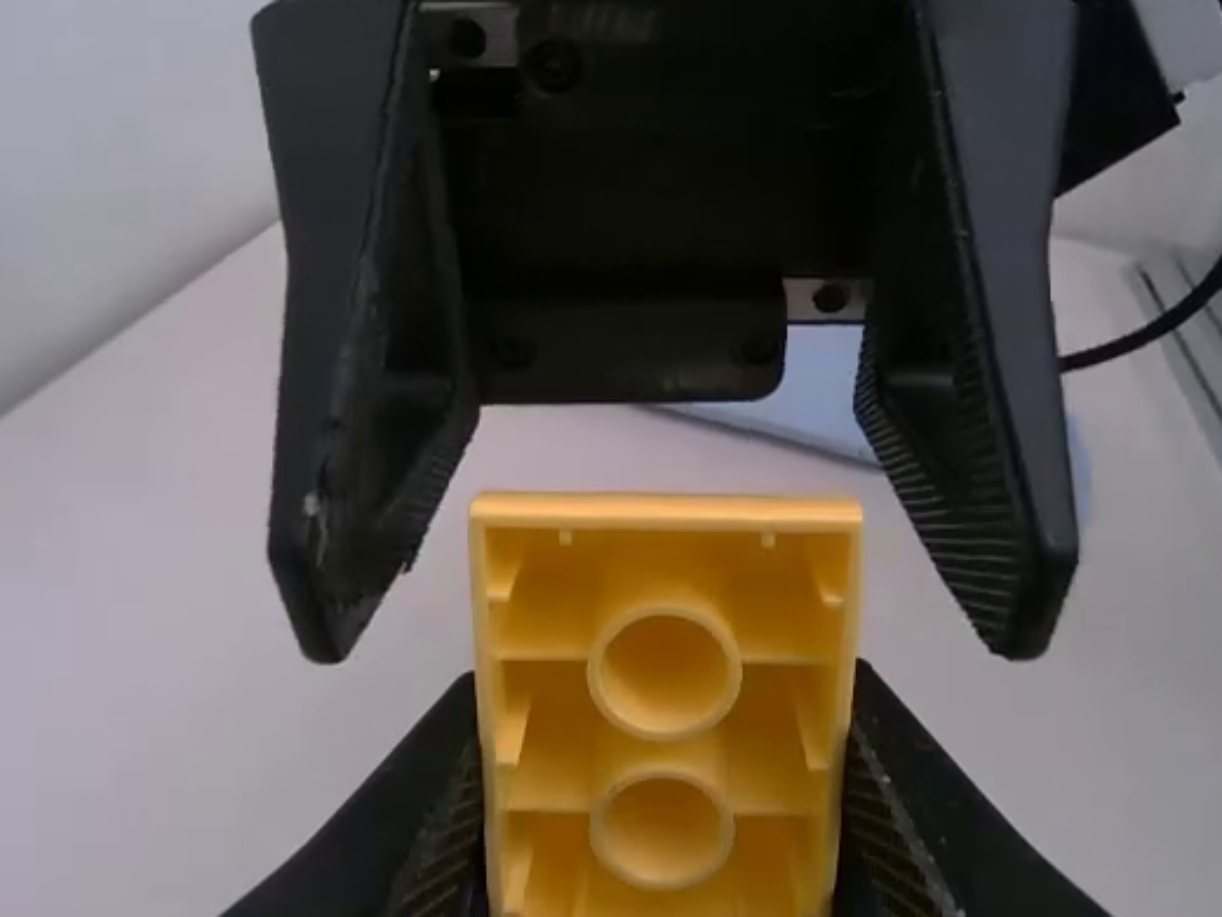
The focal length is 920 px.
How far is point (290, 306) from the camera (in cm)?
8.7
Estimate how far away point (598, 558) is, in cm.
8.0
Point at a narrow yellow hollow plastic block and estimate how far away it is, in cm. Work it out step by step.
Location: (666, 640)
Opposite edges: (480, 717), (847, 717)
Span in pixels = 847 - 480 = 367 px
Physical span ≈ 3.2 cm
Depth = focal length * physical span / span in pixels = 920 * 3.2 / 367 = 8.0 cm
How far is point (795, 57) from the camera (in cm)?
12.5
